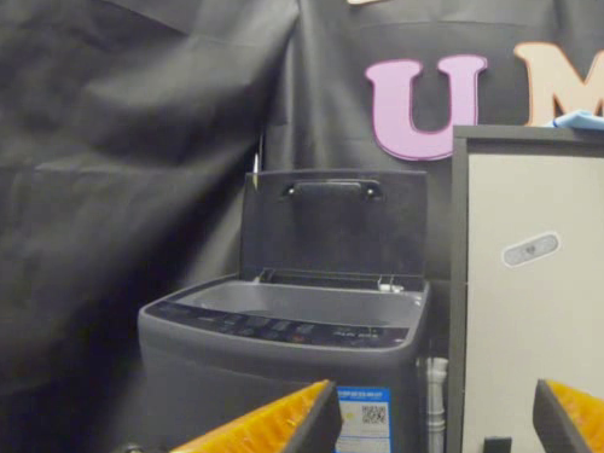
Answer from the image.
Which sits closer to the camera, the grey top-loading washing machine at (286,346) or point (398,274), in this frame? That would be the grey top-loading washing machine at (286,346).
Give me the depth of point (214,93). I need it in inches. Somewhere near 32.3 in.
Between point (398,274) and the grey top-loading washing machine at (286,346), how far is it in inches? approx 12.8 in
How far do you reckon point (214,93) is from point (544,166) in inches? Roughly 28.2 in.
Estimate, in the real 3D scene, the distance from point (300,116) to point (117,312). I need it in inches. Close to 26.2 in.
